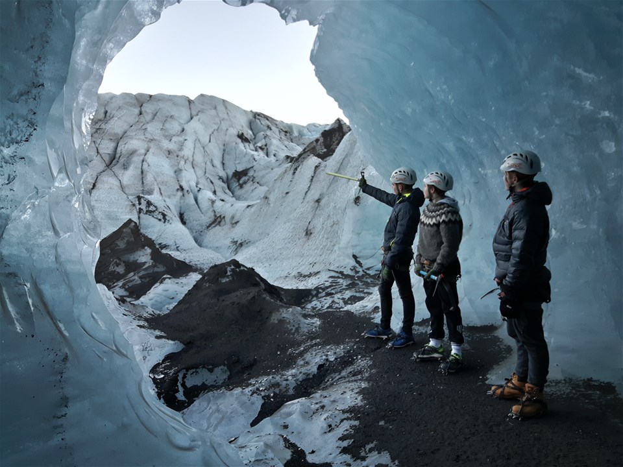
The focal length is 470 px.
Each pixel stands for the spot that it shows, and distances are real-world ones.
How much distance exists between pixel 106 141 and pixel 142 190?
3.30 m

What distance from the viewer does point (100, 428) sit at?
231 centimetres

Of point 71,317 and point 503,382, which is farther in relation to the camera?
point 503,382

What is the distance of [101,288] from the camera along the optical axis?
4516 mm

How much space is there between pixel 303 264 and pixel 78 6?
876 centimetres

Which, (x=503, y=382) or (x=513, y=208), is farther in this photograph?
(x=503, y=382)

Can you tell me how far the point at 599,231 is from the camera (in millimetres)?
3844

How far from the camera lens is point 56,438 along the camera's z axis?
2.13m

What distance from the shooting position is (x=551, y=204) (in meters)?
4.16

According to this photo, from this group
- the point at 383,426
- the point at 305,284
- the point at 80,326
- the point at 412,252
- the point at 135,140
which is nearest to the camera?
the point at 80,326

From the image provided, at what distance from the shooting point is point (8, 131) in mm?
2377

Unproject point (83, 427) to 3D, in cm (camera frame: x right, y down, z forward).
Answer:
(-110, 93, 226)

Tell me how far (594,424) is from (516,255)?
1147 mm

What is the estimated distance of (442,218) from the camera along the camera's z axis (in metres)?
3.93

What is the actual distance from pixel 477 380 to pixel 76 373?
2.93m

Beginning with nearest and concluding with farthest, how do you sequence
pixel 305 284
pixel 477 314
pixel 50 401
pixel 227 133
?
1. pixel 50 401
2. pixel 477 314
3. pixel 305 284
4. pixel 227 133

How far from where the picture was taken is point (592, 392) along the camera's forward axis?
337cm

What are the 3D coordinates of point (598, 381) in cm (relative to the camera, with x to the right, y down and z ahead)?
(215, 111, 352)

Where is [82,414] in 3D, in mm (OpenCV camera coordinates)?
(-1123, 887, 2305)

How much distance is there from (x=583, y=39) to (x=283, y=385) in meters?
4.00

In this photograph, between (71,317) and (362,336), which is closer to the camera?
(71,317)

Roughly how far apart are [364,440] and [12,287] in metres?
2.34

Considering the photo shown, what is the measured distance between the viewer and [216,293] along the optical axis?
7977mm
